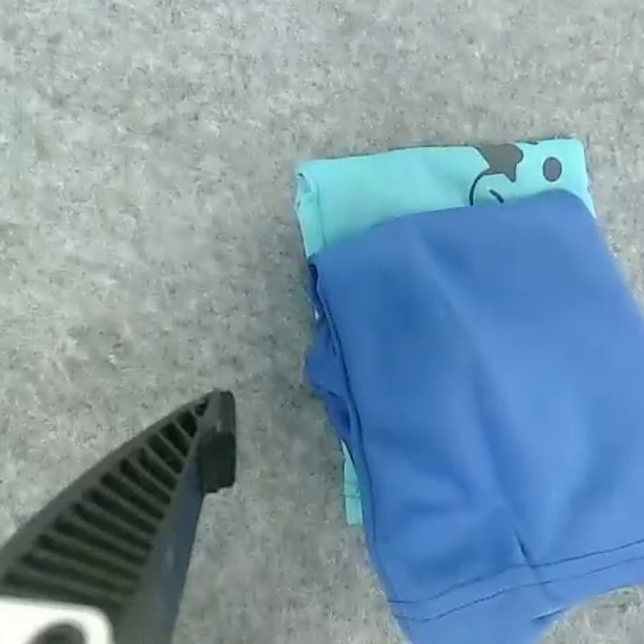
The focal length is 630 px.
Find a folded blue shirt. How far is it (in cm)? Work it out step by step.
Pixel: (494, 406)
Opposite edges: (435, 213), (571, 605)
Span in the image = sqrt((571 - 435)^2 + (605 - 213)^2) = 415 px
Actual span: about 15.9 cm
Depth = focal length * actual span / span in the image = 630 * 15.9 / 415 = 24.1 cm
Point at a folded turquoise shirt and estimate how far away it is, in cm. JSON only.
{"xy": [410, 182], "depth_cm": 27.5}
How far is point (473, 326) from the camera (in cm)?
24.1
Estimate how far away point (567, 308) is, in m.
0.262
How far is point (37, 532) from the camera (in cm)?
8.8
